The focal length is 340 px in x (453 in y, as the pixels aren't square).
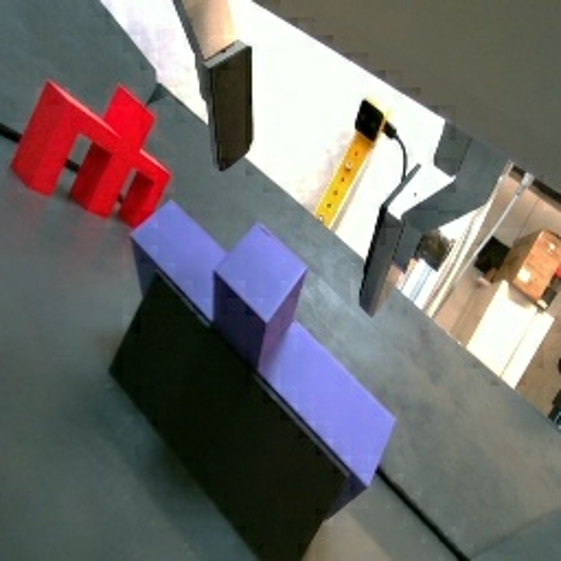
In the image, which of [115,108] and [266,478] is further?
[115,108]

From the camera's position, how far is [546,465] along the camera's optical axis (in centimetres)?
39.7

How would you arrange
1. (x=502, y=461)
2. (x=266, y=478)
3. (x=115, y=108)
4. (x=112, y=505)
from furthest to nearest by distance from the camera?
(x=502, y=461) → (x=115, y=108) → (x=266, y=478) → (x=112, y=505)

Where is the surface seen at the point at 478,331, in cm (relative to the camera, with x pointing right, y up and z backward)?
(244.5, -44.0, -406.2)

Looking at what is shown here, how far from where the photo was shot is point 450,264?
57.2 cm

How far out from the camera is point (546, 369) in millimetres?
4180

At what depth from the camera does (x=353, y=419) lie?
16.2 centimetres

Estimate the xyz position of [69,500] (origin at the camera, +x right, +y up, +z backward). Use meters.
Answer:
(-0.069, -0.055, -0.115)

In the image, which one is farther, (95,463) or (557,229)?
(557,229)

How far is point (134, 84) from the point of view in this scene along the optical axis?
0.545 meters

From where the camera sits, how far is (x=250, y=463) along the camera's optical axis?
0.159m

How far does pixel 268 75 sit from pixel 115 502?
2.067 feet

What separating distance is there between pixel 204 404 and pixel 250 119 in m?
0.104

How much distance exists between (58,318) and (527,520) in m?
0.462

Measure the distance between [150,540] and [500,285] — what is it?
15.691 feet

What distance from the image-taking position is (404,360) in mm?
434

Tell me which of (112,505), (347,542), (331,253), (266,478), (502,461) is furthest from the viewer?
(331,253)

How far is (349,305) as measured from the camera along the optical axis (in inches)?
18.13

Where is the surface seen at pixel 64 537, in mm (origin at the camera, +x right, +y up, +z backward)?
(-65, -60, -106)

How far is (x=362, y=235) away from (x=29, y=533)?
0.566 meters

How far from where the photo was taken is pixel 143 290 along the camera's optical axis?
0.746 ft

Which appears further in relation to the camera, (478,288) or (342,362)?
(478,288)

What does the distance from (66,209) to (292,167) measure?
41.0cm
